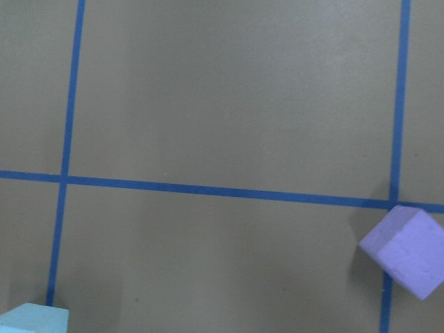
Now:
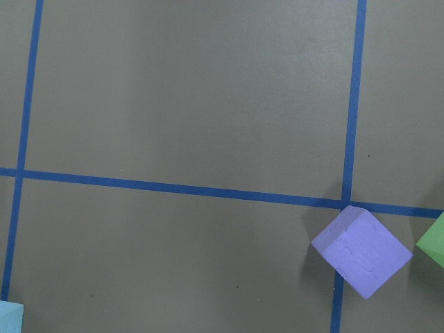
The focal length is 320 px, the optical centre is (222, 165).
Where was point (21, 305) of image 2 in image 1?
[66, 310]
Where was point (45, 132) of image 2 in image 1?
[87, 138]
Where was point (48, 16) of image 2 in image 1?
[88, 22]
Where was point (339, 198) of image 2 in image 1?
[387, 198]
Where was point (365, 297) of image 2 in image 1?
[421, 298]
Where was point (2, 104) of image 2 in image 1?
[44, 110]
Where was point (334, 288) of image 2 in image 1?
[383, 290]
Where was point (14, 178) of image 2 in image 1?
[58, 184]
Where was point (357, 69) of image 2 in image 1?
[402, 67]
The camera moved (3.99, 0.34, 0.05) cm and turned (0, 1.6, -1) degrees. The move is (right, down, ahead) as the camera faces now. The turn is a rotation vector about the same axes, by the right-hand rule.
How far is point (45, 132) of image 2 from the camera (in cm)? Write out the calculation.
In image 1: (87, 138)
Lens distortion: small
With the camera's turn undone = (87, 138) rotated by (0, -1.6, 1) degrees = (77, 135)
Parallax in x = 77 - 45 = 32 px
Pixels from centre = 77 - 222 = -145 px
Depth = (focal length * move right - pixels from centre * move ahead) / parallax = (320 * 3.99 - (-145) * 0.05) / 32 = (1276.8 - (-7.25)) / 32 = 1284.05 / 32 = 40.1 cm
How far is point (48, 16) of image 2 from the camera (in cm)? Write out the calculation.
In image 1: (88, 22)
Lens distortion: small
With the camera's turn undone = (88, 22) rotated by (0, -1.6, 1) degrees = (80, 18)
Parallax in x = 80 - 48 = 32 px
Pixels from centre = 80 - 222 = -142 px
Depth = (focal length * move right - pixels from centre * move ahead) / parallax = (320 * 3.99 - (-142) * 0.05) / 32 = (1276.8 - (-7.1)) / 32 = 1283.9 / 32 = 40.1 cm
